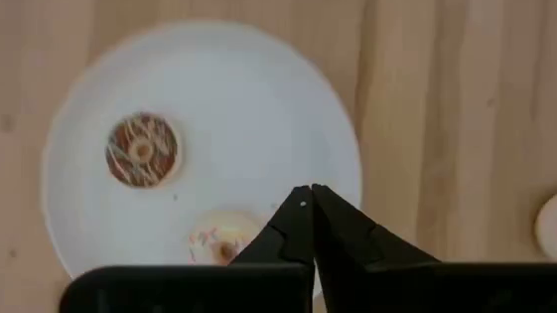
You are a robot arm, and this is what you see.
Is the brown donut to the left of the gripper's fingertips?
Yes, the brown donut is to the left of the fingertips.
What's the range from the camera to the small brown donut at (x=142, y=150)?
20 centimeters
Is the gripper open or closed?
It looks closed.
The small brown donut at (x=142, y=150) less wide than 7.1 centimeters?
Yes
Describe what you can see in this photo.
A round, pale plate sits on a light wood-grain surface, holding a brown donut with light drizzle and a pale donut with sprinkles. A black gripper reaches in from the bottom and partly covers the plate. A pale, rounded object is cut off at the right edge.
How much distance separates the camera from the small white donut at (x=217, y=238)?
21 centimeters
